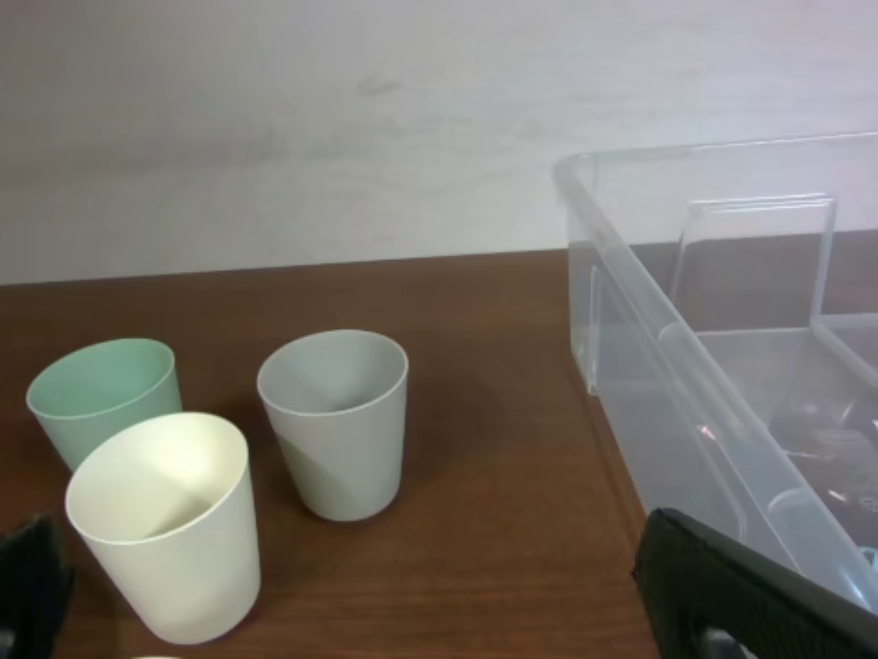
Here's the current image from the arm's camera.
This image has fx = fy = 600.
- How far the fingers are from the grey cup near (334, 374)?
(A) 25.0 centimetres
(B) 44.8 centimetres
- (A)
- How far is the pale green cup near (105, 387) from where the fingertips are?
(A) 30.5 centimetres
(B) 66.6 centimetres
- (A)
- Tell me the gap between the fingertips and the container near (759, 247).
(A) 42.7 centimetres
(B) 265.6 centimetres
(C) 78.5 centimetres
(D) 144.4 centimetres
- (A)
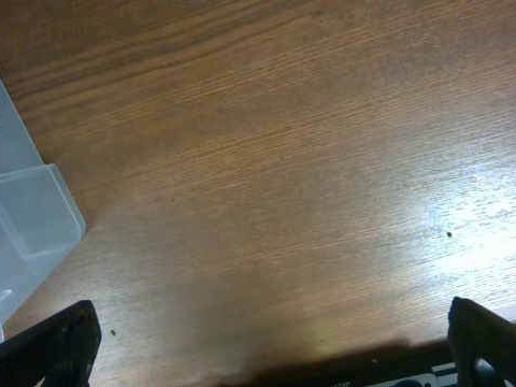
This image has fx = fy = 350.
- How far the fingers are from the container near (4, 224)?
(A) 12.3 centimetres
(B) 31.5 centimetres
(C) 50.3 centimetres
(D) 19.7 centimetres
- (B)
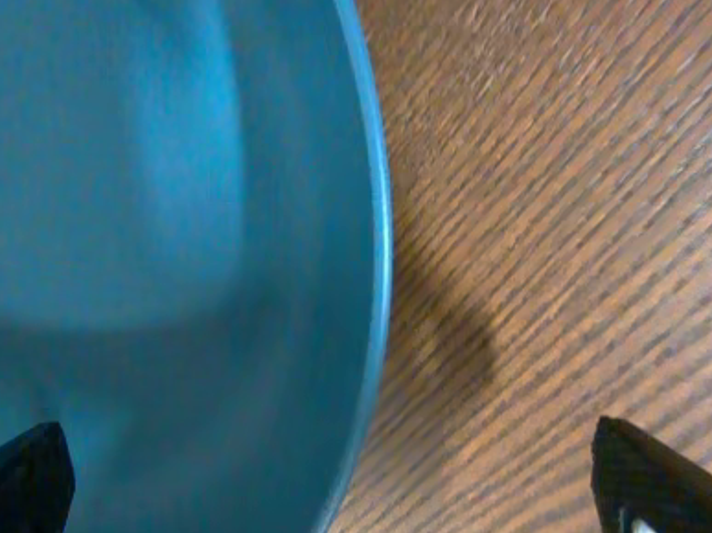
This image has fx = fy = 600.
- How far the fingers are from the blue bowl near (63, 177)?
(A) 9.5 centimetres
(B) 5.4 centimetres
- (A)
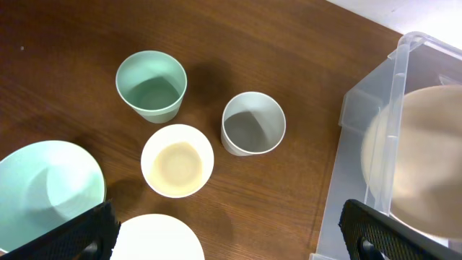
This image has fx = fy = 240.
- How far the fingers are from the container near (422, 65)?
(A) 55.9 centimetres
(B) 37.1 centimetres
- (B)
